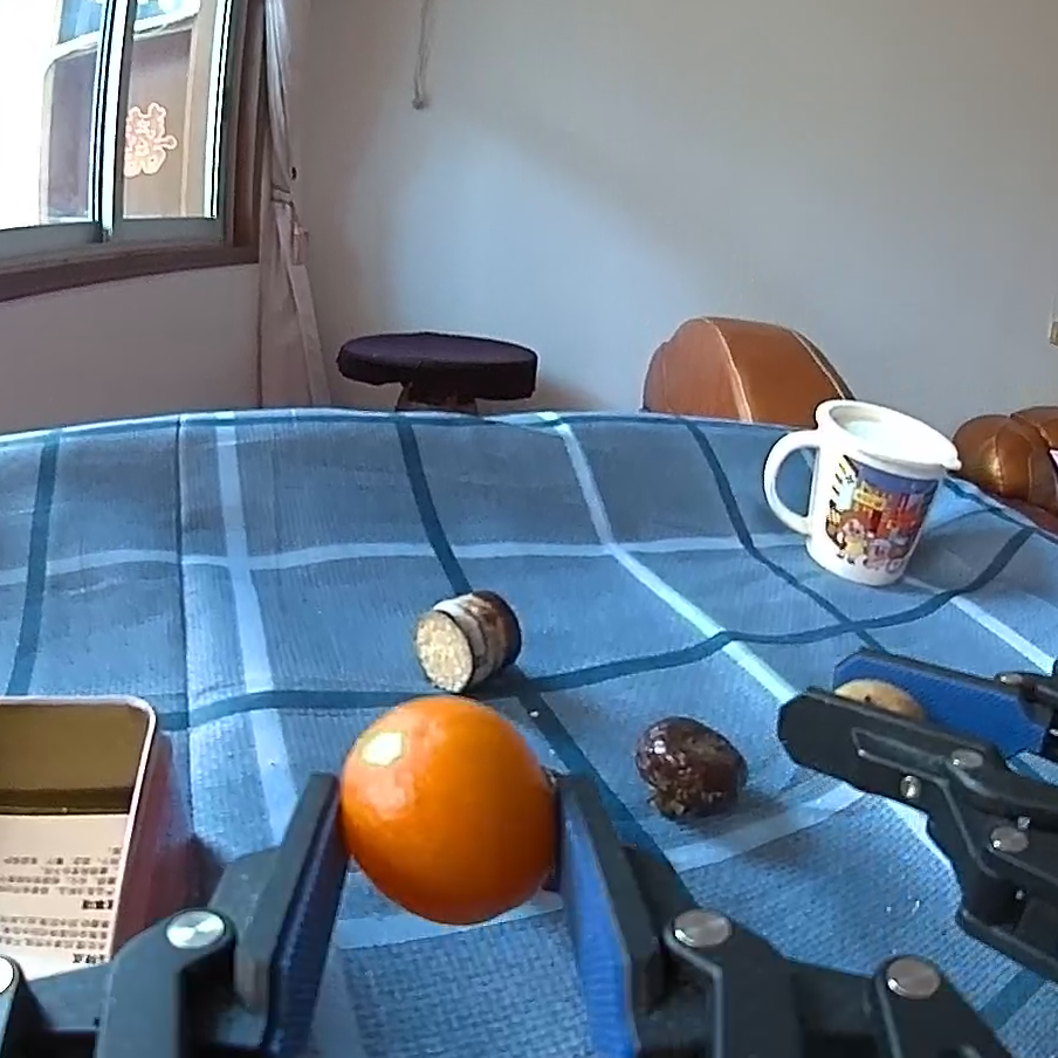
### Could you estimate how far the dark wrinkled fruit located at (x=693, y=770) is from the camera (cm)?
Approx. 21.8 cm.

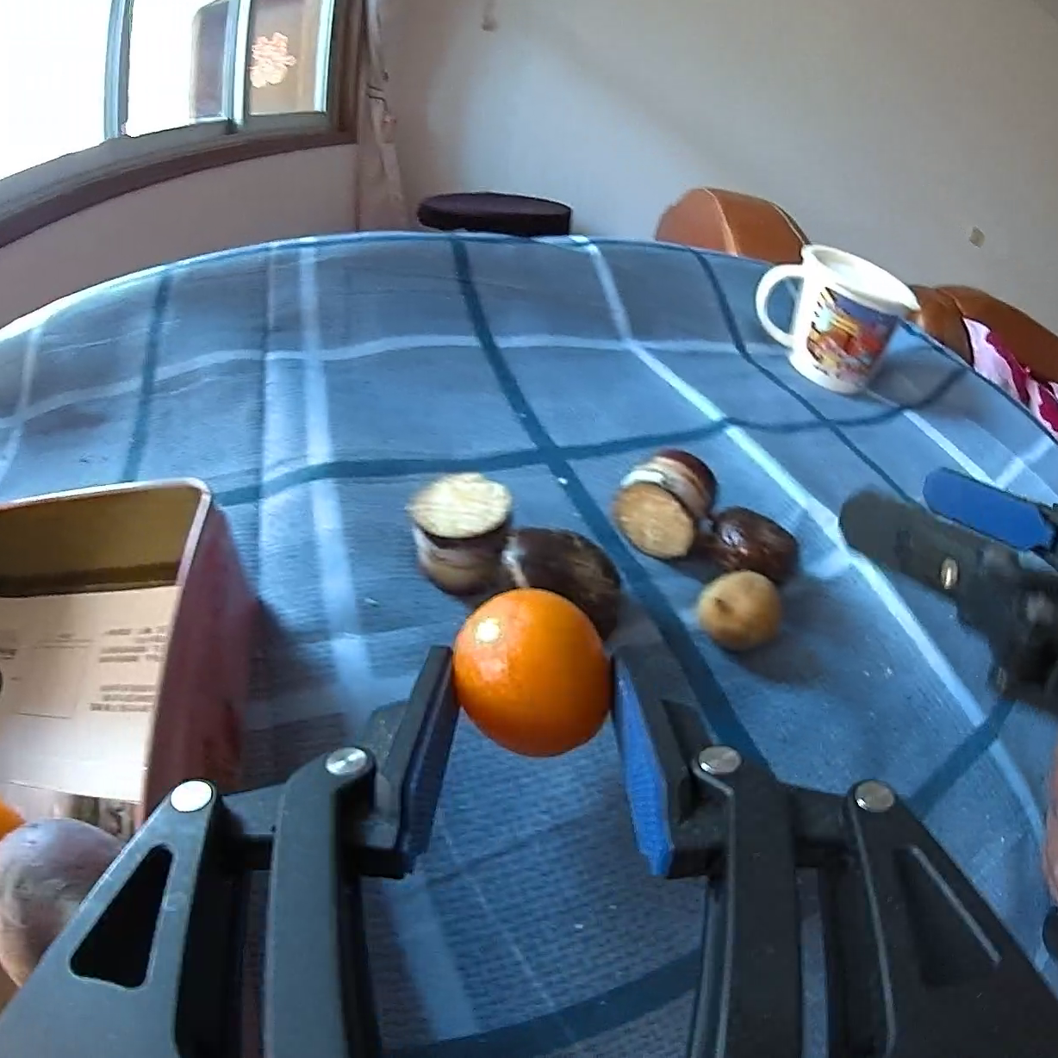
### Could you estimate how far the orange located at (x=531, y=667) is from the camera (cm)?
Approx. 10.2 cm.

